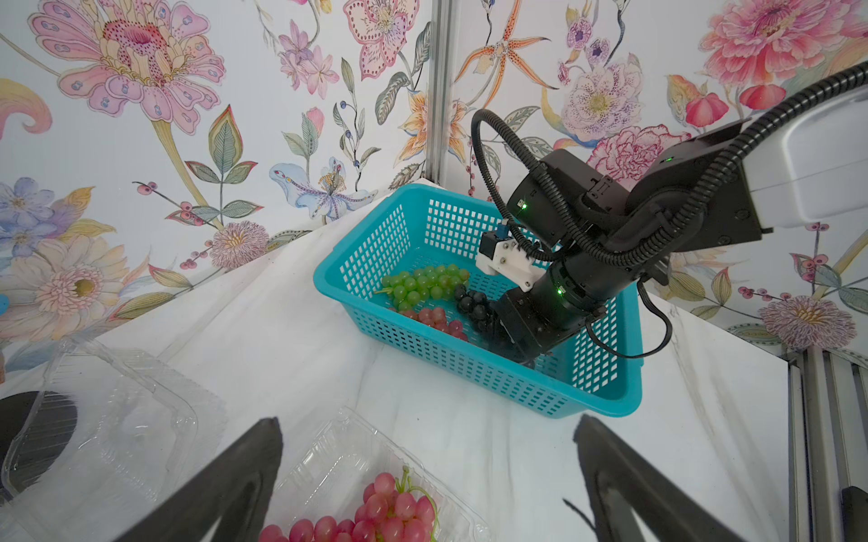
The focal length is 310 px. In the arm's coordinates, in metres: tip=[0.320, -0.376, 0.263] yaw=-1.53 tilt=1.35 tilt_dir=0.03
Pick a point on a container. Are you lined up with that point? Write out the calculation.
Container: pixel (351, 452)
Going straight down, the gripper lands: below the image
Offset right in the image ≈ -0.070 m
Offset up in the image ≈ 0.085 m
Image right, in the arm's axes = (cos(yaw), sin(yaw)) = (cos(-1.53), sin(-1.53)) = (0.041, -0.999)
Image up, in the arm's axes = (-sin(yaw), cos(yaw)) = (0.999, 0.041)
Move = offset right × image right + offset up × image up = -0.070 × (0.041, -0.999) + 0.085 × (0.999, 0.041) = (0.082, 0.073) m
Goal = tip + move = (0.320, -0.376) + (0.082, 0.073) = (0.402, -0.303) m
Length of the move = √(0.082² + 0.073²) = 0.110 m
Lined up (within 0.02 m)? 0.110 ≥ 0.02, so no
